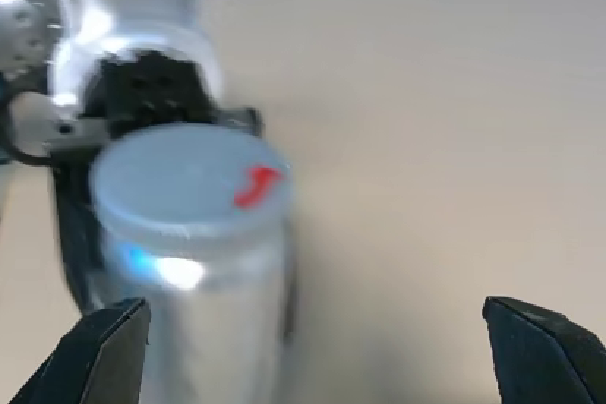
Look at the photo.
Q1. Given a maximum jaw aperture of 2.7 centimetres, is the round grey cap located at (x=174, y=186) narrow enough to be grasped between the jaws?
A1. no

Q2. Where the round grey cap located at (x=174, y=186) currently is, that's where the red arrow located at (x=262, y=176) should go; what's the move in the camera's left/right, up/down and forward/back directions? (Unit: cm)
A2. left: 2.1 centimetres, down: 0.3 centimetres and back: 0.3 centimetres

